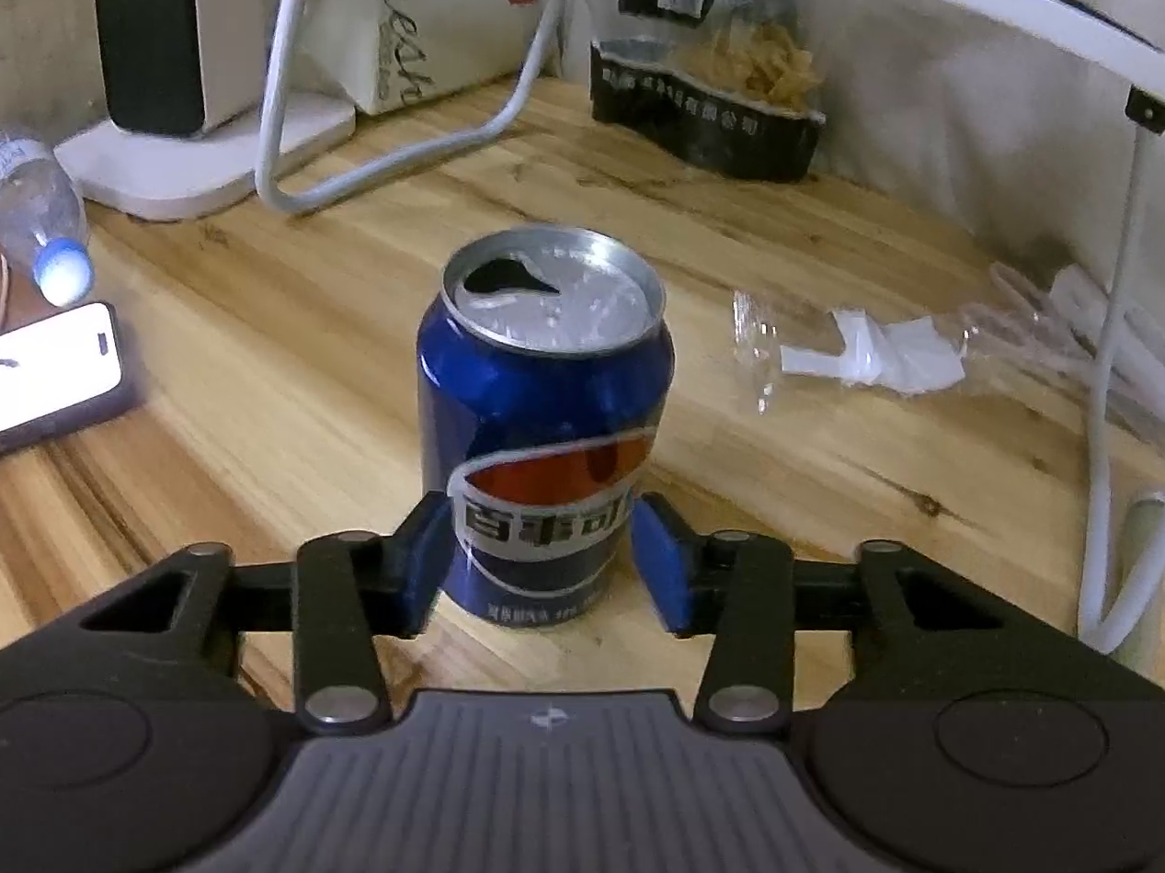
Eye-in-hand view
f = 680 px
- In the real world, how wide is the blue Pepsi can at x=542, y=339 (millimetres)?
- approx. 58 mm
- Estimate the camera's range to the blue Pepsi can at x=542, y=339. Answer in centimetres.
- approx. 14.7 cm
